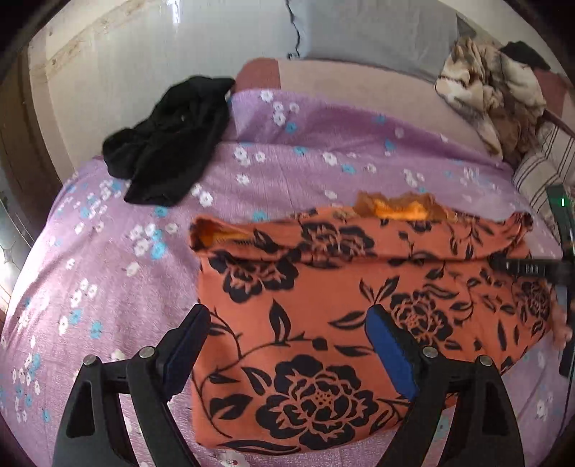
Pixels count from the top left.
Input: Camera-wise, the surface at column 271, row 246 or the surface at column 397, row 338, which is closer?
Output: The surface at column 397, row 338.
Input: If I'm looking through this camera, how far away is the surface at column 186, row 410? A rough figure will do.
Output: 0.13 meters.
Input: What's the depth to the surface at column 266, row 313? A rough figure will do.
Output: 0.16 meters.
Input: Can you tell how far the surface at column 284, row 190 is from the camera? A rough figure will do.
Output: 0.31 meters.
Input: From the surface at column 271, row 246, how far is the surface at column 397, row 338? A rough figure will do.
Output: 0.14 meters.
